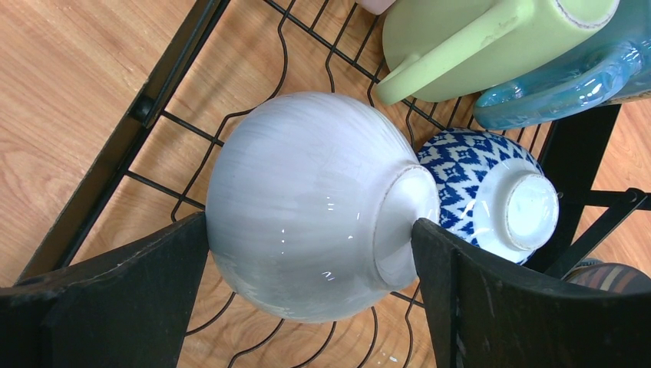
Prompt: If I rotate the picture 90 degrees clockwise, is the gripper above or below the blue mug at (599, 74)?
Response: Above.

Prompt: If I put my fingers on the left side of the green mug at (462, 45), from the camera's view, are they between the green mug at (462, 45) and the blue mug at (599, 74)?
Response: No.

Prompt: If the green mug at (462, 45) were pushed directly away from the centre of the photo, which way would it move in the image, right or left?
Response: Right.

